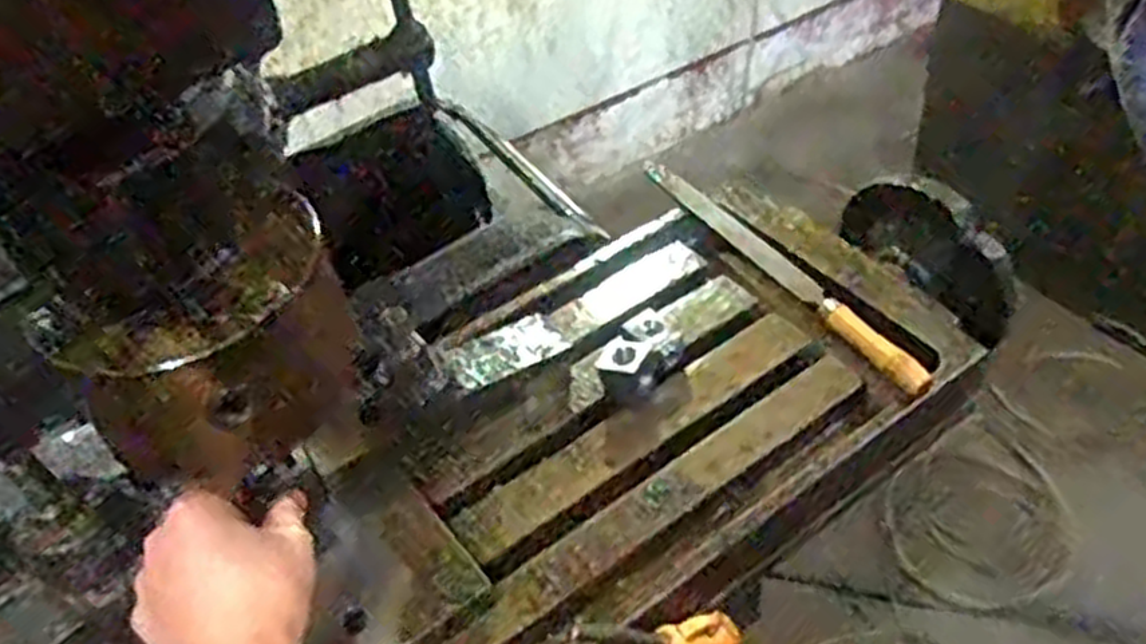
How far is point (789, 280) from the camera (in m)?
0.658
